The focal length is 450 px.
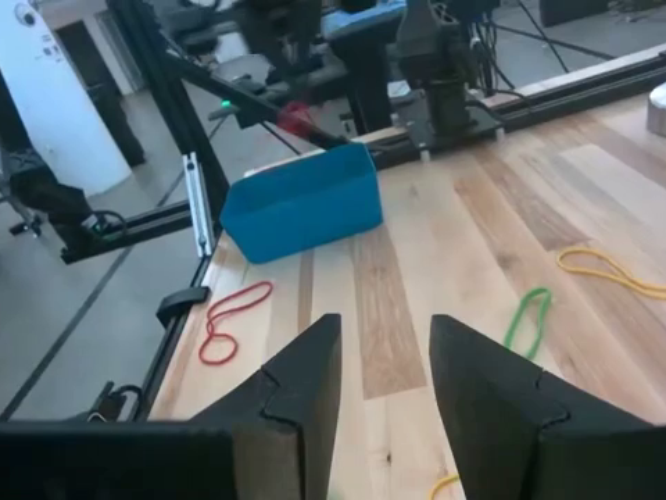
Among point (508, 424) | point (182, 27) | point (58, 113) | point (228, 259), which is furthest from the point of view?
point (58, 113)

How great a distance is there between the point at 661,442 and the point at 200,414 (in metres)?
0.05

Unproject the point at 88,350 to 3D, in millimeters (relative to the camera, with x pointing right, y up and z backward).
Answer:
(-1113, -458, -2062)

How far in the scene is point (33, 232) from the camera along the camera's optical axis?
12.007 feet

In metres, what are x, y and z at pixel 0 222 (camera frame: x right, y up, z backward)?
(-2.905, 0.237, -3.978)

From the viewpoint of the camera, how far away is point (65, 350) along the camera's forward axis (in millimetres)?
2118

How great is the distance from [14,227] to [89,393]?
2.73 meters

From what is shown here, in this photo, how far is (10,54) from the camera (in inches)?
129.18

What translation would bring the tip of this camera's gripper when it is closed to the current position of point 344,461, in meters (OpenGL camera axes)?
(-0.006, -0.116, -0.178)

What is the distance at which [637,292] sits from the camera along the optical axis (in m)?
0.33

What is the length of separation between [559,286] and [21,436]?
0.38 metres

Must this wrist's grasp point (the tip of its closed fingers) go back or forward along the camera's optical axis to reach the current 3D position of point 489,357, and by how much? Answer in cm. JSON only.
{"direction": "back", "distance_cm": 2.9}

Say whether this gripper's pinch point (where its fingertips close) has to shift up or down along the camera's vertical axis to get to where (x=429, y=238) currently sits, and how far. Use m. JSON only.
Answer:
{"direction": "up", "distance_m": 0.031}

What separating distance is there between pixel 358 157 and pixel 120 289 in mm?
2254

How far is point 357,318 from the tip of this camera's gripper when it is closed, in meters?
0.29

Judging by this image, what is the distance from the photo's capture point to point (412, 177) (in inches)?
23.82

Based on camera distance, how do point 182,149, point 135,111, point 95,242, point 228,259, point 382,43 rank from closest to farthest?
point 228,259 < point 182,149 < point 95,242 < point 382,43 < point 135,111

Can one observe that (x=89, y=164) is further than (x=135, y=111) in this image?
No

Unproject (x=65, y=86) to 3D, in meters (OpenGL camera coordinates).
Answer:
(-2.039, 1.246, -3.469)

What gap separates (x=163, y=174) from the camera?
3.82 metres

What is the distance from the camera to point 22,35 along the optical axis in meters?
3.28

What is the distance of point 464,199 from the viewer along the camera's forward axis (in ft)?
1.70

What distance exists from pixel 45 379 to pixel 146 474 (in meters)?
2.35

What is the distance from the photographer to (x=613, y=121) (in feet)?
1.84

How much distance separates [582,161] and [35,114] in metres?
4.03

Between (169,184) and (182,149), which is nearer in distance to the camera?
(182,149)

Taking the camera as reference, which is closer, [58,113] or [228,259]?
[228,259]
